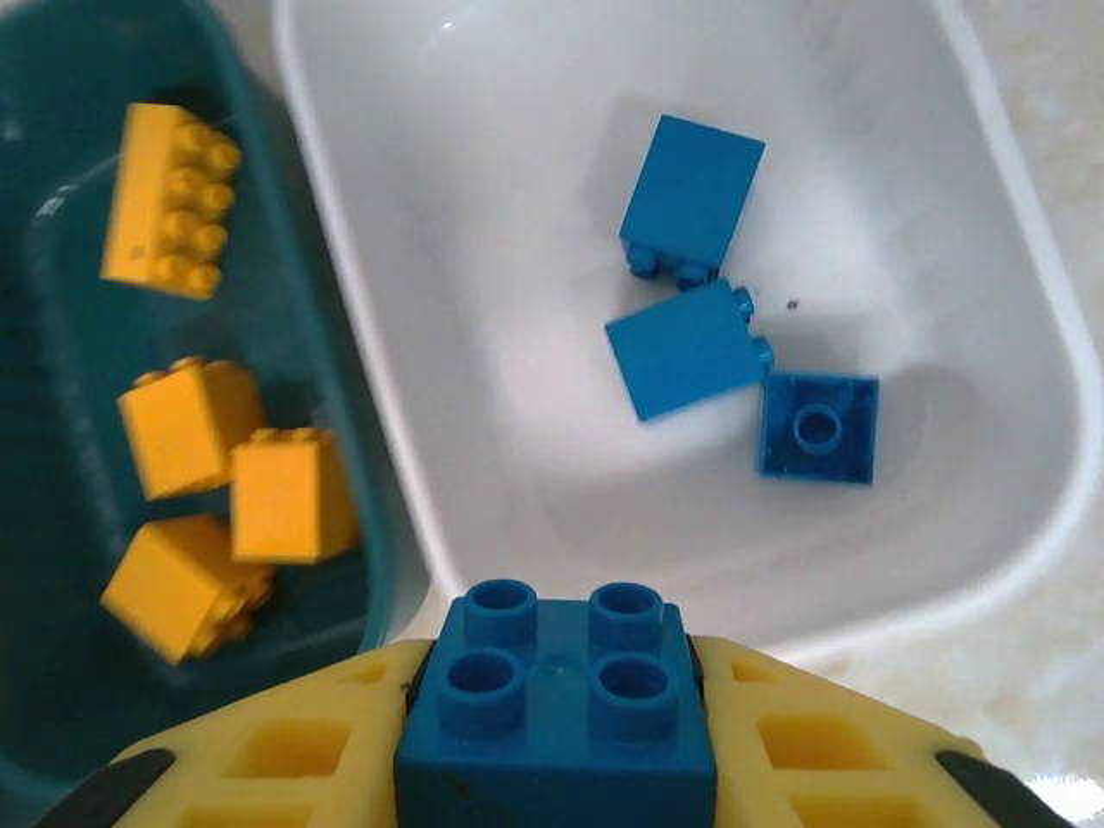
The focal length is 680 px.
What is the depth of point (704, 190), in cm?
19.5
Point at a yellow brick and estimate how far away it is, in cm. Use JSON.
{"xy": [175, 197], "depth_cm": 24.3}
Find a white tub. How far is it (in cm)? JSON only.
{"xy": [476, 130], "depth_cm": 24.1}
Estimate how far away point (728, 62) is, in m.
0.225
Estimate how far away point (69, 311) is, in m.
0.281
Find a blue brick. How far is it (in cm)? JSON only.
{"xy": [558, 716], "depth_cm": 6.7}
